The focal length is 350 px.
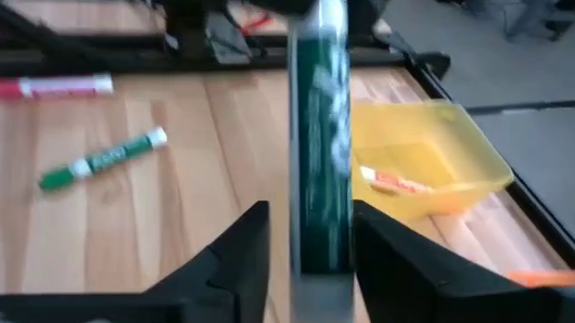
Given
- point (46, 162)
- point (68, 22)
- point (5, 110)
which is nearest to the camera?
point (46, 162)

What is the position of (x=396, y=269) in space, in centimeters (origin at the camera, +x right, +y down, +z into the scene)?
(2.4, 2.4, 7.8)

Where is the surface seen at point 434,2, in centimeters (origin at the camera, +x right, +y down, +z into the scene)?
(130.2, -140.8, 310.4)

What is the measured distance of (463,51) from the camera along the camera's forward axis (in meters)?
2.609

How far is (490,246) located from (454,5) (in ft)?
11.045

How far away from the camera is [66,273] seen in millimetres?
285

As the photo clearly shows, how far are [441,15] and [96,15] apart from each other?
10.013 feet

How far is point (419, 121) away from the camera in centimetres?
45.8

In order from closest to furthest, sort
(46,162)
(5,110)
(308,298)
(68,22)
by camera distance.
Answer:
(308,298) < (46,162) < (5,110) < (68,22)

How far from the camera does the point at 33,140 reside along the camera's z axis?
1.181 feet

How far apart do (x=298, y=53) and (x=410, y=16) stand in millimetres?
3083

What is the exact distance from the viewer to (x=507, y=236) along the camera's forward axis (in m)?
0.413

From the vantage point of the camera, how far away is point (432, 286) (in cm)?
6.3

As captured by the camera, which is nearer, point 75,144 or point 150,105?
point 75,144

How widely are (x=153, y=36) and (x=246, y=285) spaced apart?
495 mm

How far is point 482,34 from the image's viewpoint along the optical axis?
287.8cm

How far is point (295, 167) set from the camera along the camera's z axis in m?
0.100

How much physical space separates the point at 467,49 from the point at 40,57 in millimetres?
2851

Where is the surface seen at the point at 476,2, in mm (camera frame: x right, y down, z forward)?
(1725, -1447, 3191)

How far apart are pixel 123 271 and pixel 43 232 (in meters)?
0.080

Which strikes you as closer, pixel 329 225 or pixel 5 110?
pixel 329 225

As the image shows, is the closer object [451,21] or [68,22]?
[68,22]

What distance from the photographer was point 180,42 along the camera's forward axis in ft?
1.463
